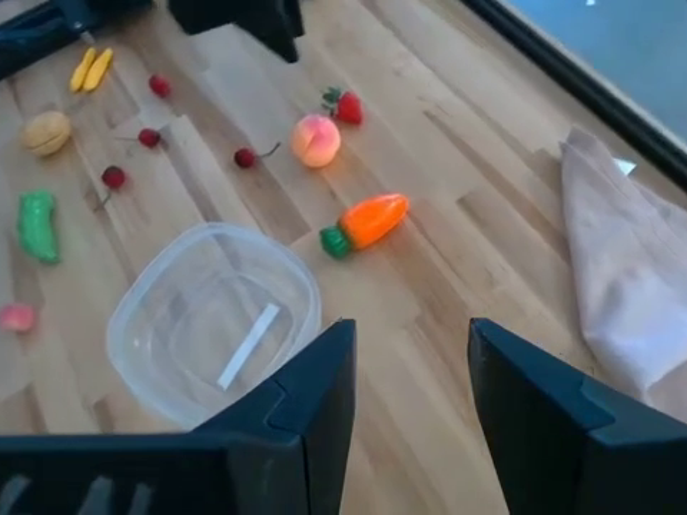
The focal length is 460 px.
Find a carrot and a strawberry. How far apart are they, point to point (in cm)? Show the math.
Carrot: pixel (372, 216), depth ≈ 44.8 cm
Strawberry: pixel (341, 100), depth ≈ 51.8 cm
Offset across the image ≈ 14.1 cm
Depth offset = 51.8 − 44.8 = 7.0 cm
Total distance = √(offset across the image² + depth offset²) = √(14.1² + 7.0²) = 15.7 cm
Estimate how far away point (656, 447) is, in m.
0.046
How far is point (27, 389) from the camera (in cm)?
44.4
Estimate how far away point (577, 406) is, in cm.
6.4
